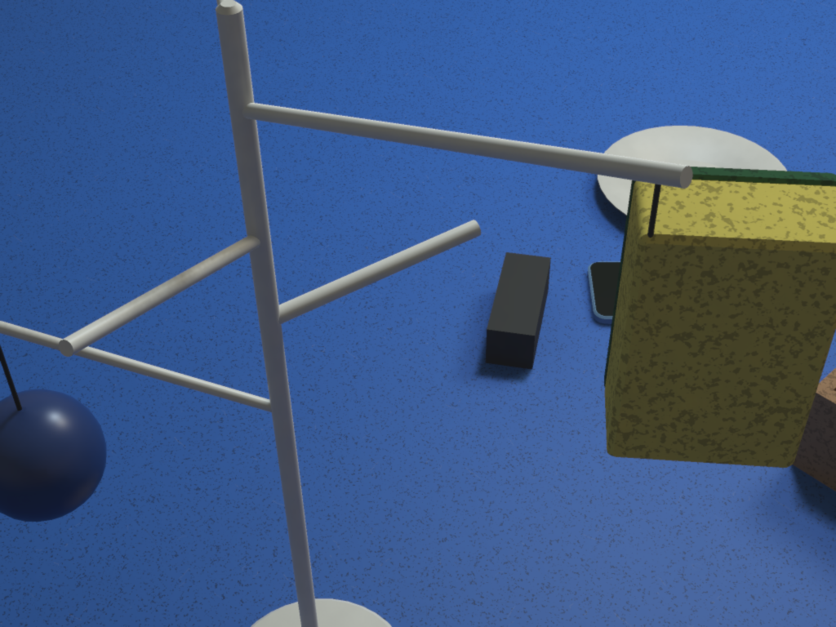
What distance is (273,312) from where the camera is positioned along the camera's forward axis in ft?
1.660

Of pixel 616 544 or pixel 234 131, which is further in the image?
pixel 616 544

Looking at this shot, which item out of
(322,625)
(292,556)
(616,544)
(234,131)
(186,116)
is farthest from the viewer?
(186,116)

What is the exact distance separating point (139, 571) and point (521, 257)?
1.296ft

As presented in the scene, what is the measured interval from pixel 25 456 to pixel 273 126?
68.1cm

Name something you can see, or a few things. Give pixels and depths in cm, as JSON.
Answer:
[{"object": "sponge", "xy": [722, 317], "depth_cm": 34.6}, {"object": "block", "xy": [518, 310], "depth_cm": 92.0}]

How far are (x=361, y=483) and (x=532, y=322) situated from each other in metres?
0.187

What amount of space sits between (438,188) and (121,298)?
31.1 cm

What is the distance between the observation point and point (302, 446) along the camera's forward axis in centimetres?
86.5

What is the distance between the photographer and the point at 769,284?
33.6cm

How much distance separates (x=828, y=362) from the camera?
3.030 feet

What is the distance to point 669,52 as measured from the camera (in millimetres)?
1290

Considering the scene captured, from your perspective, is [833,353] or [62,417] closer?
[62,417]

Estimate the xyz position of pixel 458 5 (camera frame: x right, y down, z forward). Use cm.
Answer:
(4.8, -36.2, 137.9)

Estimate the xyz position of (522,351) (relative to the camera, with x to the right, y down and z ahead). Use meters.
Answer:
(0.082, 0.030, 0.912)

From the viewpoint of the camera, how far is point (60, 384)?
91.6 centimetres

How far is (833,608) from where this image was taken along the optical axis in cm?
75.5

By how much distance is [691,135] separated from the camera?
1.140 metres
